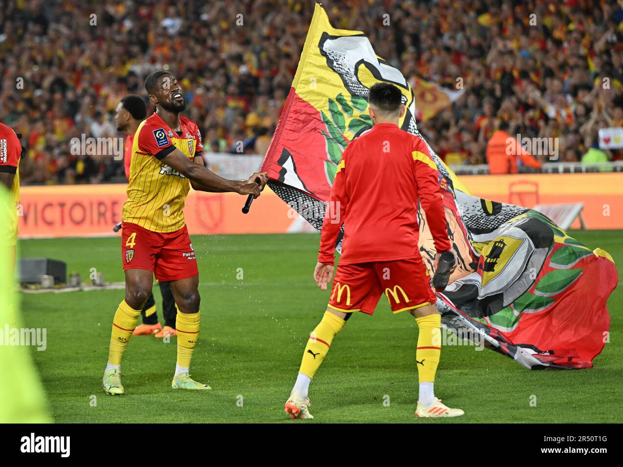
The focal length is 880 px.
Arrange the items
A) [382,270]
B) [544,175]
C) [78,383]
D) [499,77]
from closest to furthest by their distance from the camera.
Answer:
1. [382,270]
2. [78,383]
3. [544,175]
4. [499,77]

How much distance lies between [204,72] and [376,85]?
19.8 meters

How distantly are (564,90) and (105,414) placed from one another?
1680cm

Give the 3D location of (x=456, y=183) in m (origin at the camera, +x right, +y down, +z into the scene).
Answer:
(1.22, -0.42, 7.41)

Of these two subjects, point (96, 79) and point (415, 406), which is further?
point (96, 79)

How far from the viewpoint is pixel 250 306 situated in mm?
10877

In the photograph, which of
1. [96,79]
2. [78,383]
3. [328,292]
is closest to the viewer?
[78,383]

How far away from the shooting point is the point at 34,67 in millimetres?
25755

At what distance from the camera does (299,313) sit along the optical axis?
10.1m

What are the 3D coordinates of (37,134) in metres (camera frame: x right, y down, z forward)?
(-7.16, -2.58, 22.97)

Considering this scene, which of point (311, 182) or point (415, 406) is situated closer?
point (415, 406)

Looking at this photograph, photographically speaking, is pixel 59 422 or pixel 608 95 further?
pixel 608 95

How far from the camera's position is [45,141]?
22.8m

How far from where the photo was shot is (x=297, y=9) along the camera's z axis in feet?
83.8

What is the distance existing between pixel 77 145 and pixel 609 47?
42.8ft

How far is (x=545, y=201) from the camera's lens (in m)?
16.3

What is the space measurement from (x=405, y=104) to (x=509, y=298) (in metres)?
1.78

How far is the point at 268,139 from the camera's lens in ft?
67.8

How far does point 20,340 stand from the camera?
7.81 feet

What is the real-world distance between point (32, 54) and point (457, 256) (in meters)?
21.9

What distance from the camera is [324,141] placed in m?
7.20

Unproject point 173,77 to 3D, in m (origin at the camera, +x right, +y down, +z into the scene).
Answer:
(-0.98, -1.11, 6.26)
